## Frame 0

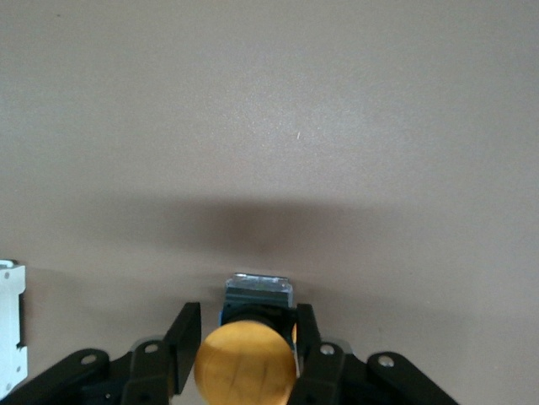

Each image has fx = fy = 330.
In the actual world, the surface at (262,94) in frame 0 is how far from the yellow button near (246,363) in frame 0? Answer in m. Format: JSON {"value_m": 0.138}
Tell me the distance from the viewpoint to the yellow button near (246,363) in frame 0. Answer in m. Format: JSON {"value_m": 0.119}
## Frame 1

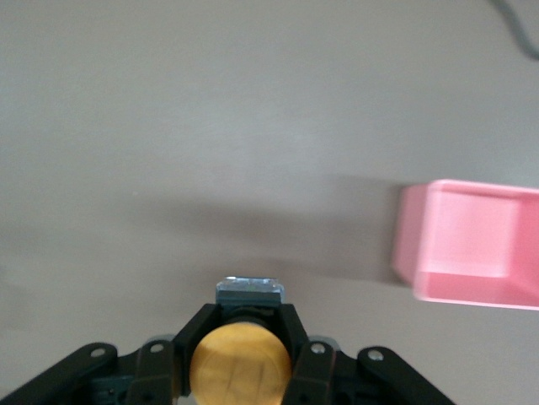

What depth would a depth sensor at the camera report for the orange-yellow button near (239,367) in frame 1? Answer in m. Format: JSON {"value_m": 0.120}
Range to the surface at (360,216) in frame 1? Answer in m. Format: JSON {"value_m": 0.348}
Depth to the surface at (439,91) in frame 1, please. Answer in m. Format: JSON {"value_m": 0.340}
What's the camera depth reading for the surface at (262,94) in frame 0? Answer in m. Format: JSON {"value_m": 0.186}
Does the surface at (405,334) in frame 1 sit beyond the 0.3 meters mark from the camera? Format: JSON {"value": true}
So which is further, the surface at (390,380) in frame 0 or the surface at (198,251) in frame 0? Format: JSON {"value": "surface at (198,251) in frame 0"}
